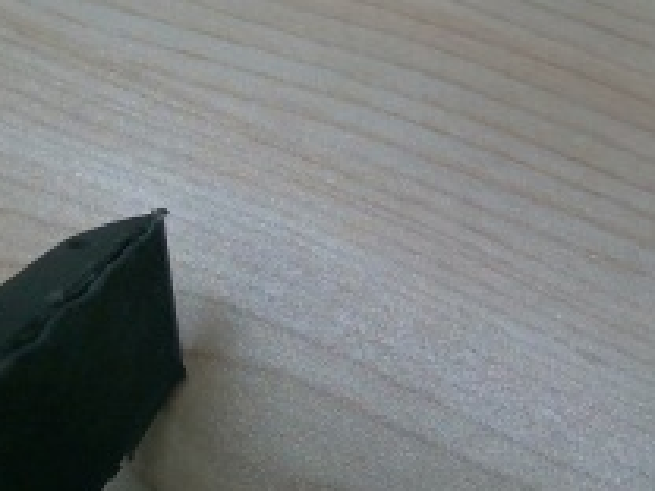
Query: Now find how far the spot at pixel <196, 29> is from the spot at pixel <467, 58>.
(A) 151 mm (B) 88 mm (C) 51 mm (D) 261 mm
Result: C
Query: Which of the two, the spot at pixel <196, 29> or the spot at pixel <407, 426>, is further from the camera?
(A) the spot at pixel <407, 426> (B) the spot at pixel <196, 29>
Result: B
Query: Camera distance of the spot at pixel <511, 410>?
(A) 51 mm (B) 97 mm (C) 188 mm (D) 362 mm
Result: B
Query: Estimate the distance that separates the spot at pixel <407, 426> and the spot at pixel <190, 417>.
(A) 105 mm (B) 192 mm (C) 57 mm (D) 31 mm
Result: D
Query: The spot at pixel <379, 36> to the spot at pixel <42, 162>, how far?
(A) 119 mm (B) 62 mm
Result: B
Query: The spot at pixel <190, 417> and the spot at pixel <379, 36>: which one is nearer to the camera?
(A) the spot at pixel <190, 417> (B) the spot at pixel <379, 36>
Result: A
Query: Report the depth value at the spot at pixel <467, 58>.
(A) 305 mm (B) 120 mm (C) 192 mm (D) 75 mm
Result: B
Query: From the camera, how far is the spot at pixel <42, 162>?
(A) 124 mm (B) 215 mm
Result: A
